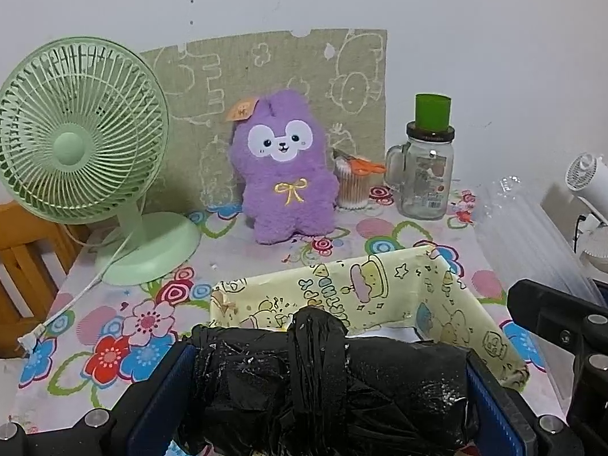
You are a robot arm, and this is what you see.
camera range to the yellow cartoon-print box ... 31.5 cm
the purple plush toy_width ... 11.8 cm
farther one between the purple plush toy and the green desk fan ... The purple plush toy
